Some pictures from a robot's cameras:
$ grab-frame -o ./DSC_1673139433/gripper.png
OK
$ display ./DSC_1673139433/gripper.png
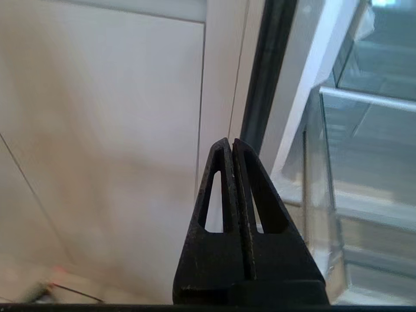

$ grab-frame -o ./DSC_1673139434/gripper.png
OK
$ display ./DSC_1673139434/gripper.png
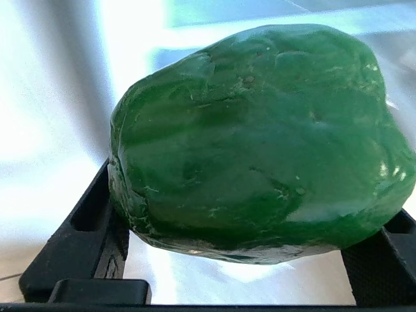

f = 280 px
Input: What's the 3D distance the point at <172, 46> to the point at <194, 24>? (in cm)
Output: 4.0 centimeters
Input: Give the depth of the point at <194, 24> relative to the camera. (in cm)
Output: 35.4 centimeters
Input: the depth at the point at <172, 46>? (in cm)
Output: 36.0 centimeters
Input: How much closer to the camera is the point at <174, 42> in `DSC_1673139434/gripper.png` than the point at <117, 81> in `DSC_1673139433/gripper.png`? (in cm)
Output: 11.2 centimeters
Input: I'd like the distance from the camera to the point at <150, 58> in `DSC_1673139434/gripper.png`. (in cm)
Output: 36.1 centimeters
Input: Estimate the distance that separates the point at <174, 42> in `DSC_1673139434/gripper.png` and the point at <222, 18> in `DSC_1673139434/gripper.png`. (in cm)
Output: 7.0 centimeters
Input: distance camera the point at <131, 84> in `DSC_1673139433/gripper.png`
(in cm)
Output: 47.0 centimeters
